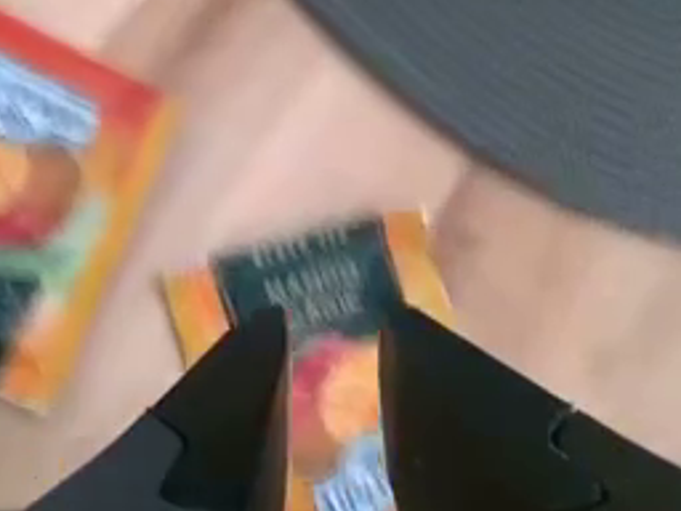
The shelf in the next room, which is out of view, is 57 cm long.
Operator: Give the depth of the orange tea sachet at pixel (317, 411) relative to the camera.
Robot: 19 centimetres
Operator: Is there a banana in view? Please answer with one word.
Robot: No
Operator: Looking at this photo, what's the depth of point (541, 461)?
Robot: 7 centimetres
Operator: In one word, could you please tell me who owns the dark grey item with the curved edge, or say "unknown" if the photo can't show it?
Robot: Unknown
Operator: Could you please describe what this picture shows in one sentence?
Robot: A dark gripper is positioned over a colourful sachet on a light wooden surface, with another sachet to the left and a dark grey, curved-edged item at the upper right.
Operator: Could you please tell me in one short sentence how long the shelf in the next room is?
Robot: The shelf is 57 cm long.
